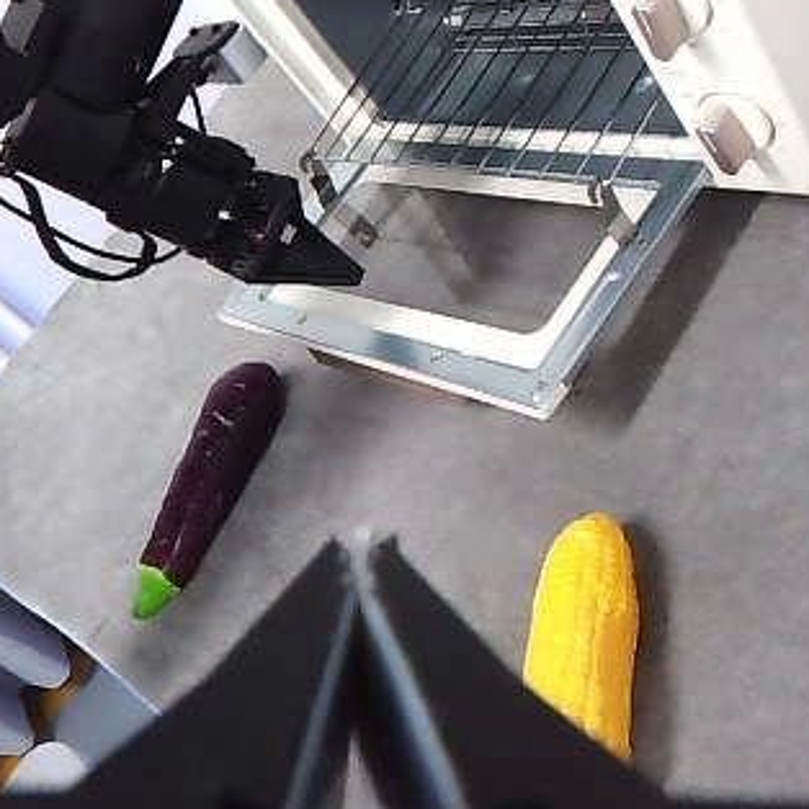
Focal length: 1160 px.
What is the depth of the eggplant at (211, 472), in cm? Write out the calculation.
Physical span ≈ 16.6 cm
Endpoints: (140, 616), (265, 365)
Span in pixels = √((265 - 140)² + (616 - 365)²) = 280 px
Distance = focal length × physical span / span in pixels = 1160 × 16.6 / 280 = 68.8 cm
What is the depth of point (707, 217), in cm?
62.4
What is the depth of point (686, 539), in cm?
51.9
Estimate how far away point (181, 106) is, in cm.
57.1
